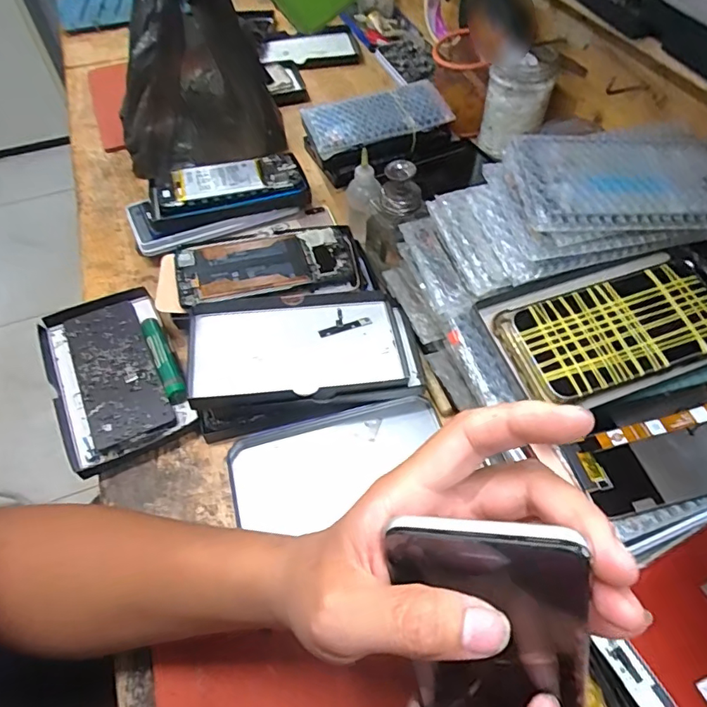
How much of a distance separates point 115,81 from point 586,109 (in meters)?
0.72

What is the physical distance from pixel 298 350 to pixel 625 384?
0.25 meters

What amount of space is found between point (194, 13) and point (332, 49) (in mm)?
395

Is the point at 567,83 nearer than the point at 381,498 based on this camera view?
No

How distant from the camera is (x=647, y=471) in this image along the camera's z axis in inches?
12.42

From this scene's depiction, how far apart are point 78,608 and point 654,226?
1.416 feet

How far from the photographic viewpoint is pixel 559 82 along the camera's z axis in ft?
1.85

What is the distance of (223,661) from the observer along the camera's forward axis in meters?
0.32

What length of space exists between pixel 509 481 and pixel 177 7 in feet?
1.97

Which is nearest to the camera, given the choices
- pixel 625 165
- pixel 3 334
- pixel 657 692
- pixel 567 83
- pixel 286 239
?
pixel 657 692

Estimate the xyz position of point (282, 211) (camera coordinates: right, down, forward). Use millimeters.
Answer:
(-80, -160, 569)

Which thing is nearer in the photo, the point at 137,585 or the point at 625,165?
the point at 137,585

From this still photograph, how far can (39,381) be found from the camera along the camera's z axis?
3.986 ft

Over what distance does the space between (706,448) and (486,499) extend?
19.8cm

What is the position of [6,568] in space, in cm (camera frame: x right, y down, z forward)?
(-20.2, 12.5, 29.3)

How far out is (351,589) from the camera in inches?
7.63

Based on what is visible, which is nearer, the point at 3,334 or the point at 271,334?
the point at 271,334

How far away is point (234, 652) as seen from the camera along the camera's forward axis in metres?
0.33

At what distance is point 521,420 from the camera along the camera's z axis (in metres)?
0.19

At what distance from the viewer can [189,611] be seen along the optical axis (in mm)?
269

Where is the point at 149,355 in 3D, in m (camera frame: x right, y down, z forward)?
(-0.184, 0.002, 0.454)

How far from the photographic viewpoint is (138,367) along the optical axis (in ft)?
1.46

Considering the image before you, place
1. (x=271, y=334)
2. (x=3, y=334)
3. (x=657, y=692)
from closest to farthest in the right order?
(x=657, y=692) < (x=271, y=334) < (x=3, y=334)
